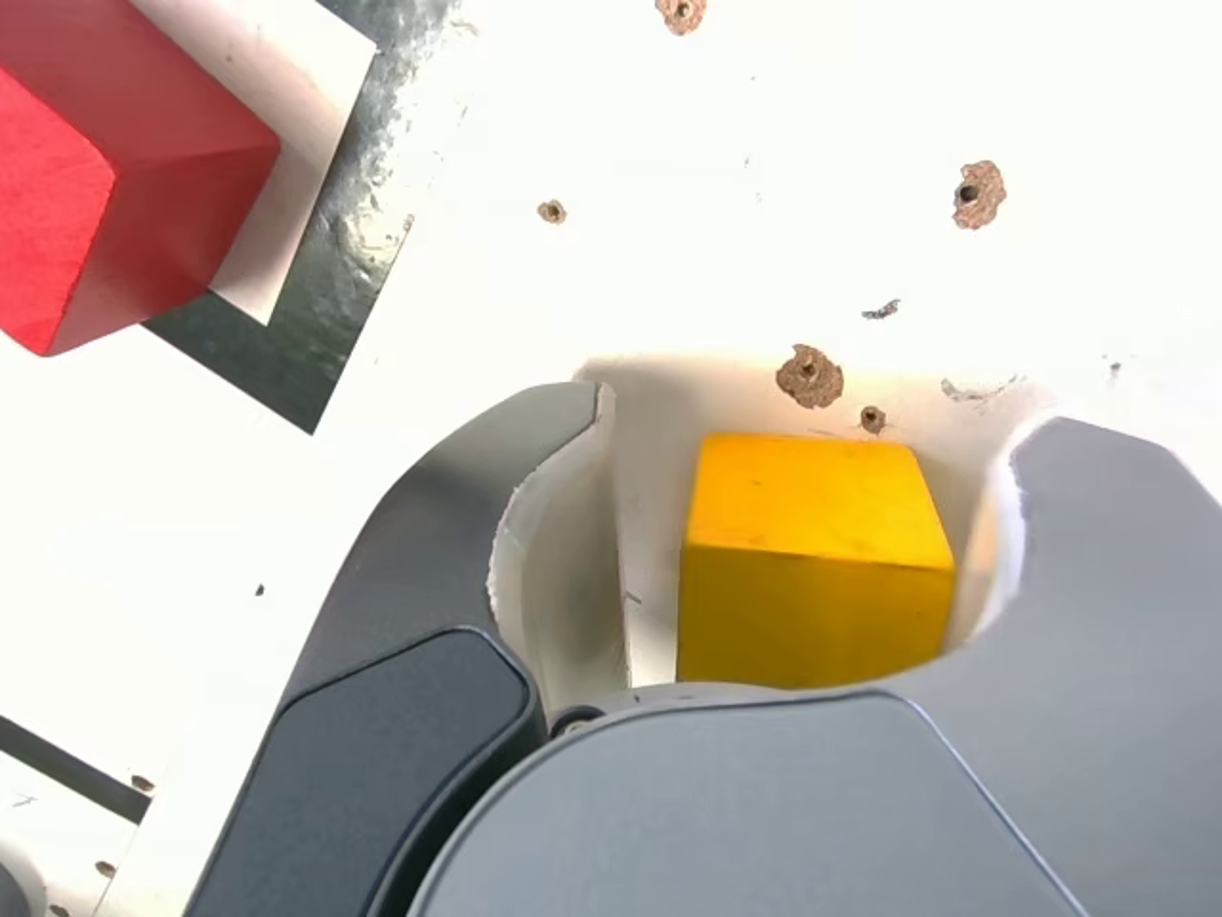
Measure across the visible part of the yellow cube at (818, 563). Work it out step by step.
Real size ≈ 3.9 cm
Edge pixels: (680, 556), (955, 570)
Size in pixels = √((955 - 680)² + (570 - 556)²) = 275 px
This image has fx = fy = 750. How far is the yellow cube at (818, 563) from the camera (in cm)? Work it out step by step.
Depth = focal length · real size / size in pixels = 750 · 3.9 / 275 = 10.6 cm
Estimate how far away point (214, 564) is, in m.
0.191
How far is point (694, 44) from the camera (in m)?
0.117
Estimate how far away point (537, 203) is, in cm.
13.4
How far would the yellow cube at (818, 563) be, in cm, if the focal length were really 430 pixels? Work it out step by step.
Depth = focal length · real size / size in pixels = 430 · 3.9 / 275 = 6.1 cm
